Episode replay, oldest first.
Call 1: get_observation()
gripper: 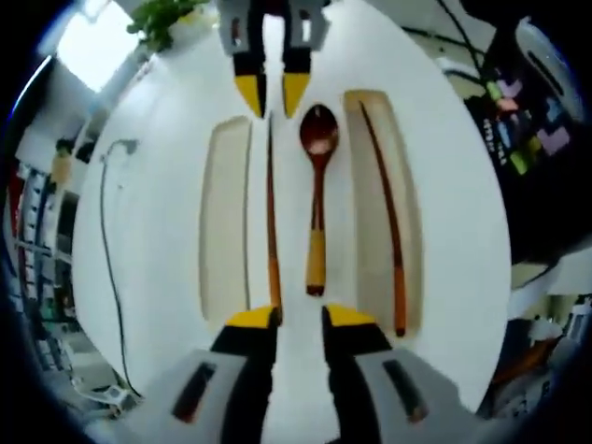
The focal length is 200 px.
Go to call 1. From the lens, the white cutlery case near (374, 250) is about 14.7 cm away.
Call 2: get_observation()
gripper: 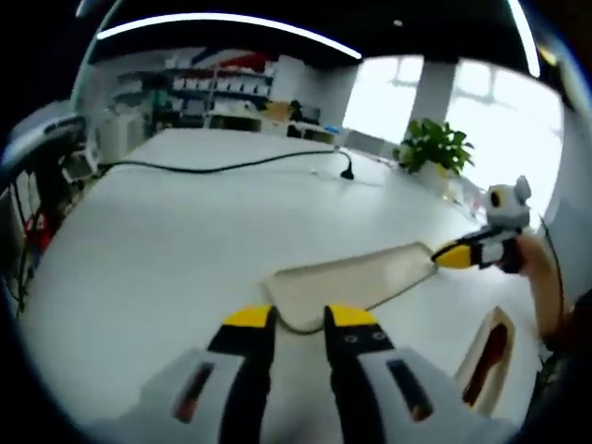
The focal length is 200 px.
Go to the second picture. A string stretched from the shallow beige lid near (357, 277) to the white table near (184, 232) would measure 16.5 cm.
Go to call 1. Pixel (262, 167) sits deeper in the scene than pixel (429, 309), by 6.4 cm.
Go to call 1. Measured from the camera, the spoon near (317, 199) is 16.1 cm away.
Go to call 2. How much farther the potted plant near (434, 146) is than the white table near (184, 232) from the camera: 54.0 cm.
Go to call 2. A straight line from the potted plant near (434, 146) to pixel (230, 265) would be 98.2 cm long.
